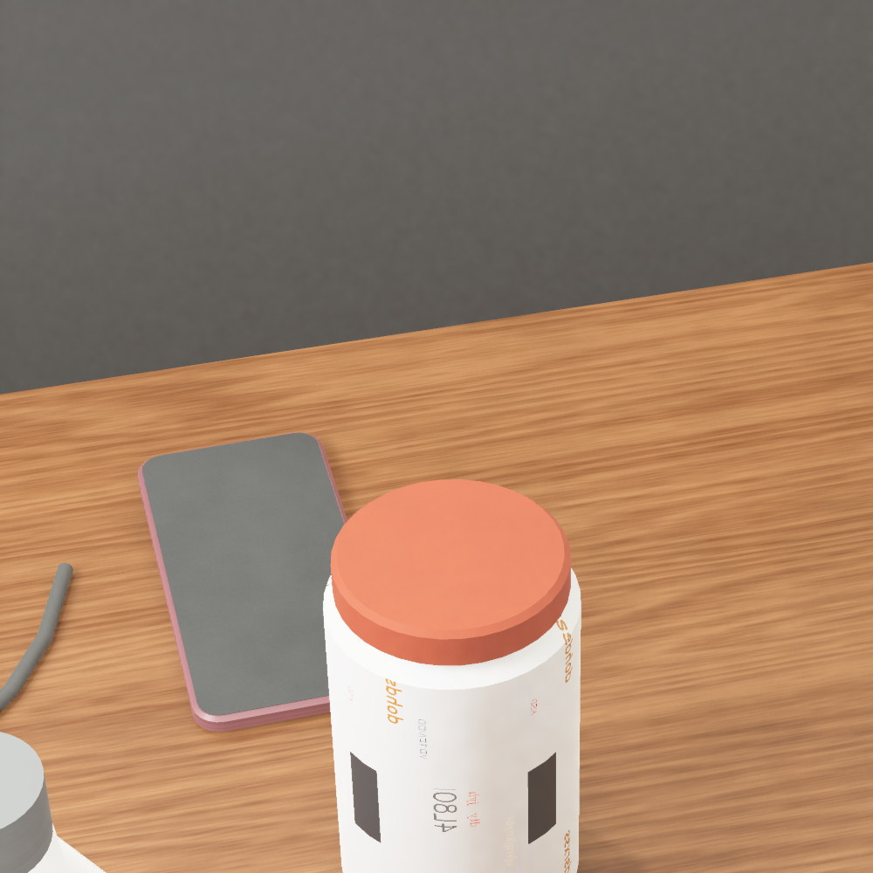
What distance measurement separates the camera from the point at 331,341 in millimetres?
1461

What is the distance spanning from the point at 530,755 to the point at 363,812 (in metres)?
0.06

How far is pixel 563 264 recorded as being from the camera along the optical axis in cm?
146.2

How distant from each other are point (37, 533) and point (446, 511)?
0.28 m

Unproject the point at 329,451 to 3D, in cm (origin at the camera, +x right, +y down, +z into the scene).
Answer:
(-4.4, 0.6, 111.2)

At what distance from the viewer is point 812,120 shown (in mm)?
1439

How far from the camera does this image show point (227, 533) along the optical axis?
41.74 inches

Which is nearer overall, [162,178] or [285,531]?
[285,531]

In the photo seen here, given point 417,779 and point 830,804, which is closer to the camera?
point 417,779

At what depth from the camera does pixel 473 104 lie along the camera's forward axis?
138.6 centimetres

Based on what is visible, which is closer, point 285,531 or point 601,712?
point 601,712

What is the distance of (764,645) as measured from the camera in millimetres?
1014

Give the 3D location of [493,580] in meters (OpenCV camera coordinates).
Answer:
(0.018, 0.045, 0.828)

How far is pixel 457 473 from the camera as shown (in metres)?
1.10

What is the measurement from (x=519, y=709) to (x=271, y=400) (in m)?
0.34

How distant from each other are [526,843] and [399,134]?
0.59m

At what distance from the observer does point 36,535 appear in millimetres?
1075
